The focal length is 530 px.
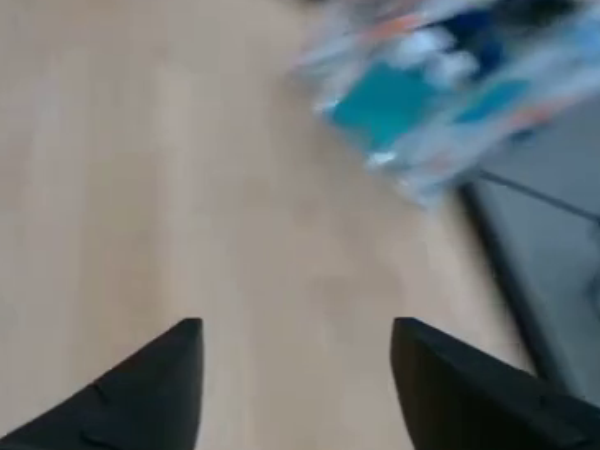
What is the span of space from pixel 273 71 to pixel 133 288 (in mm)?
262

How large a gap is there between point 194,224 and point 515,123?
0.257m

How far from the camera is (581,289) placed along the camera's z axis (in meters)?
2.600

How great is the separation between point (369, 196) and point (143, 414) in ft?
1.238

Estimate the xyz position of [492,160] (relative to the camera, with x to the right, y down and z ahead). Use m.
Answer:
(0.150, -0.051, 0.439)

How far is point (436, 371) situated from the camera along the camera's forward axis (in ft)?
0.286

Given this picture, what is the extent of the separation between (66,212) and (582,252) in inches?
120.13

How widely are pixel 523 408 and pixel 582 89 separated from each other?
1.280ft

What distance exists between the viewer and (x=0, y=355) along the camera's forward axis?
20.5 centimetres

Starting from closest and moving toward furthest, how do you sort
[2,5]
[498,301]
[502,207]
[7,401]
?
[7,401] → [2,5] → [498,301] → [502,207]

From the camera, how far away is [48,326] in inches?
8.78

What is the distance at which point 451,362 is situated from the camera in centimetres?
8.4

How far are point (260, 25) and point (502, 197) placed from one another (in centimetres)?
243.3

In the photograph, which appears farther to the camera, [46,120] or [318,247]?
[318,247]

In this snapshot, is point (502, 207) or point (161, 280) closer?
point (161, 280)

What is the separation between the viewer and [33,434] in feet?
0.187

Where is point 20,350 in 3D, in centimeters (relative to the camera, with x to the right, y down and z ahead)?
(-11.8, 5.3, 21.0)

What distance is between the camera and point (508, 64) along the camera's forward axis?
0.417m

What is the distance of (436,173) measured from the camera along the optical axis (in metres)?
0.454

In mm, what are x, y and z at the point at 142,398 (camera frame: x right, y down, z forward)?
(-21, 23, 67)

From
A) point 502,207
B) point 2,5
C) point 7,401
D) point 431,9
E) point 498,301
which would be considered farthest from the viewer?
point 502,207

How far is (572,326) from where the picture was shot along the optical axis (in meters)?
2.360

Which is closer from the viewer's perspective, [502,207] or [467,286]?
[467,286]
